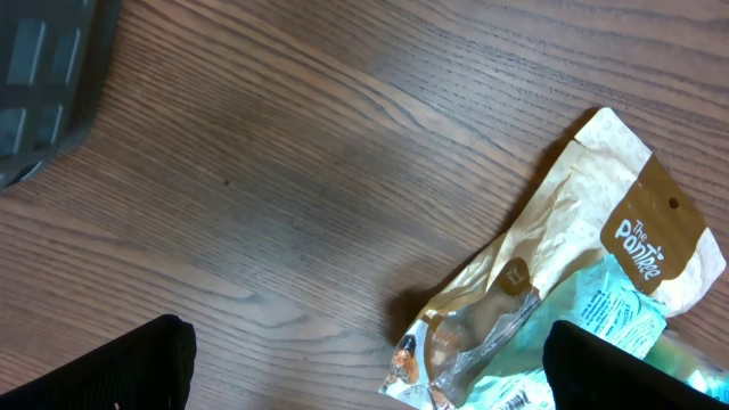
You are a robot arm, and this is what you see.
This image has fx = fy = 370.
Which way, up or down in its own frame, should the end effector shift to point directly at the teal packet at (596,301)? down
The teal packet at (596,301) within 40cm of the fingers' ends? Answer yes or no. yes
